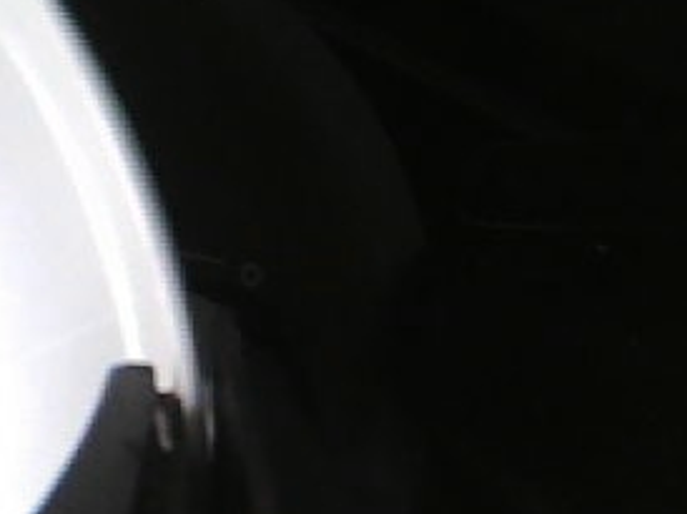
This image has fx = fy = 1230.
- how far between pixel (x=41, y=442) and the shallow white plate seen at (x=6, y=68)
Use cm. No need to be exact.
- ~4 cm
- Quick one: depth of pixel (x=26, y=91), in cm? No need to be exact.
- Estimated at 13 cm.
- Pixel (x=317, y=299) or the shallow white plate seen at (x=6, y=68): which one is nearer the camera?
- The shallow white plate seen at (x=6, y=68) is nearer.
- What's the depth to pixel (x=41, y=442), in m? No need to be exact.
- About 0.14 m from the camera.
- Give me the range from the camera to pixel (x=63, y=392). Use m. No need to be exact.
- About 0.14 m from the camera.
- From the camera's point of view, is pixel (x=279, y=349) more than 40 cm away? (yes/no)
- no
